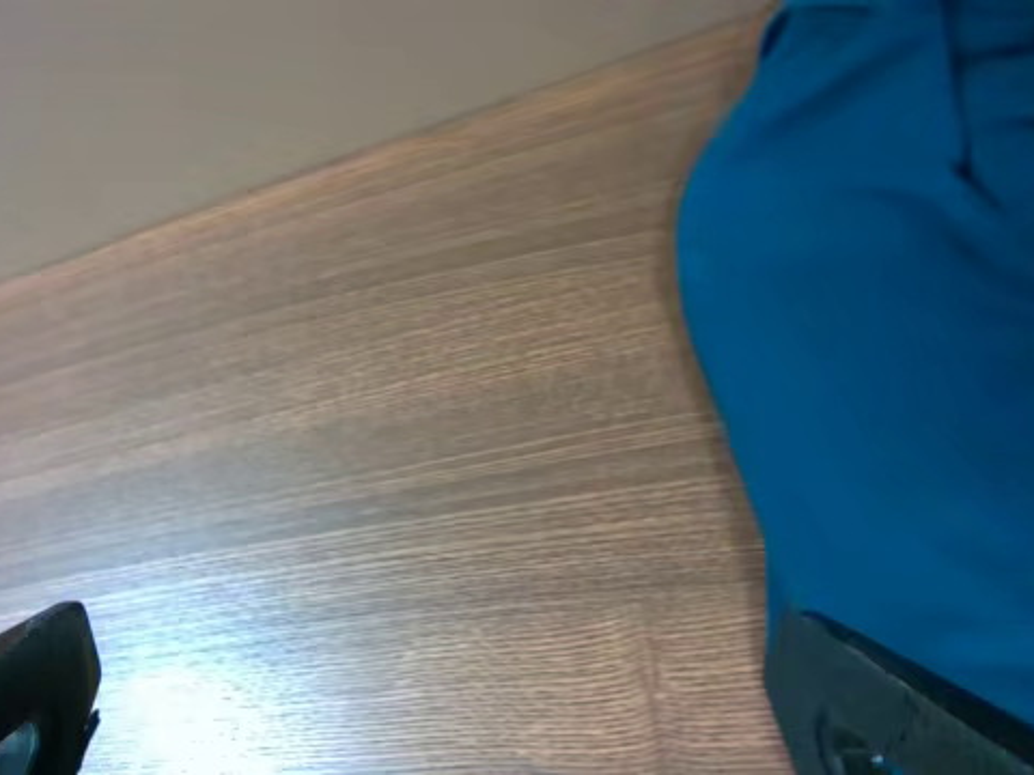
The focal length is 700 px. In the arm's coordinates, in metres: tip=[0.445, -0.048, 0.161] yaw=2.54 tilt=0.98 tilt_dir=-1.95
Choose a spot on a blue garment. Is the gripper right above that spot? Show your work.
Blue garment: pixel (912, 214)
Where the gripper would land: (605, 726)
Offset right in the image ≈ 0.134 m
Offset up in the image ≈ 0.170 m
Image right, in the arm's axes = (cos(yaw), sin(yaw)) = (cos(2.54), sin(2.54)) = (-0.824, 0.566)
Image up, in the arm's axes = (-sin(yaw), cos(yaw)) = (-0.566, -0.824)
Move = offset right × image right + offset up × image up = 0.134 × (-0.824, 0.566) + 0.170 × (-0.566, -0.824) = (-0.207, -0.064) m
Target = tip + move = (0.445, -0.048) + (-0.207, -0.064) = (0.238, -0.112) m
Length of the move = √((-0.207)² + (-0.064)²) = 0.217 m
Lined up (within 0.02 m)? 0.217 ≥ 0.02, so no
